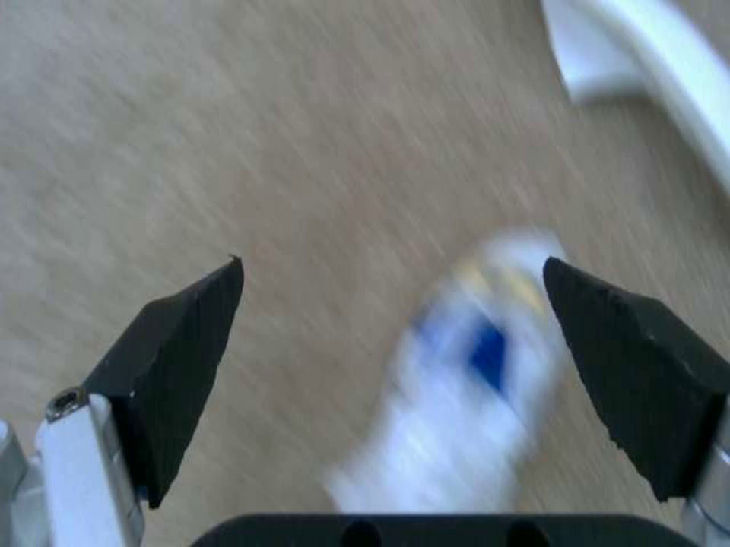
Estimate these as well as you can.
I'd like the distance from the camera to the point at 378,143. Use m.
The depth of the point at 378,143 is 0.270 m.
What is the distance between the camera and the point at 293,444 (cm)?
The distance between the lens and the point at 293,444 is 20.9 cm.
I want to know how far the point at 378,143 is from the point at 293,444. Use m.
As the crow flies, the point at 378,143 to the point at 293,444 is 0.166 m.
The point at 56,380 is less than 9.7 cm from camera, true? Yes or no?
No.
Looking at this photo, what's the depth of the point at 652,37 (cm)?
The point at 652,37 lies at roughly 24.6 cm from the camera.
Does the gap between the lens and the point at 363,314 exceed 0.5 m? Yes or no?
No.
